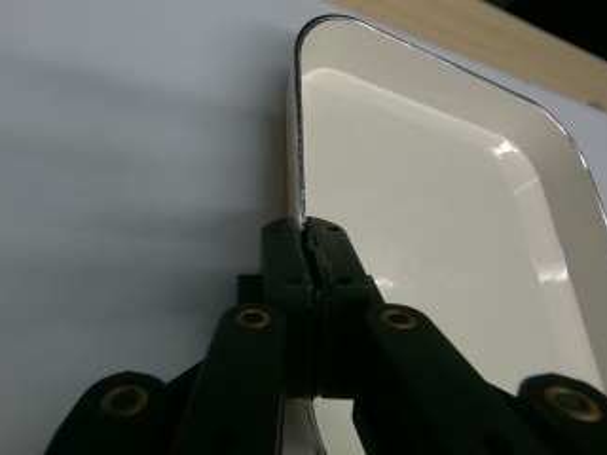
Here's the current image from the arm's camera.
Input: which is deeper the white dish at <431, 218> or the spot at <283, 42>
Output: I'd go with the white dish at <431, 218>.
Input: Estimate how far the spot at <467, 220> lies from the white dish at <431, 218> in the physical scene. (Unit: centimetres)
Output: ~2.6 centimetres
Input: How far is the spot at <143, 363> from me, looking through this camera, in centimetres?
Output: Its depth is about 10.9 centimetres.
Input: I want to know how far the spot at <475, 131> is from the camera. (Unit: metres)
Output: 0.251 metres, roughly.
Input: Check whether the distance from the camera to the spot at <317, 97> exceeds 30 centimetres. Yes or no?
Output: No.
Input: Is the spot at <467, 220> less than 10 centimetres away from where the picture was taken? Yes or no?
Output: No.
